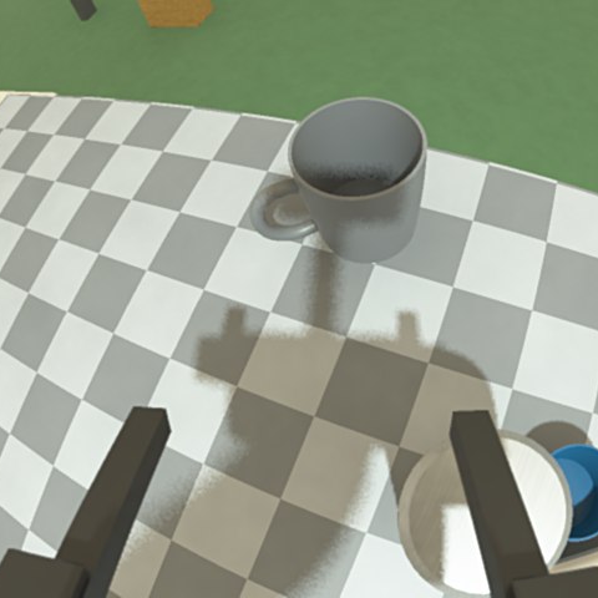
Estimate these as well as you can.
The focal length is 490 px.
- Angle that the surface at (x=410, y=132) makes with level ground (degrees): 88 deg
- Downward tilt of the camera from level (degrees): 63 deg
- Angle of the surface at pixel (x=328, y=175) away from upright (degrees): 6 deg
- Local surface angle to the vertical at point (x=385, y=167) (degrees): 6 deg
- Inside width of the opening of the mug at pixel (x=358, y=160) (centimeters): 7.9 centimetres
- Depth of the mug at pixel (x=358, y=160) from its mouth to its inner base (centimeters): 7.7 centimetres
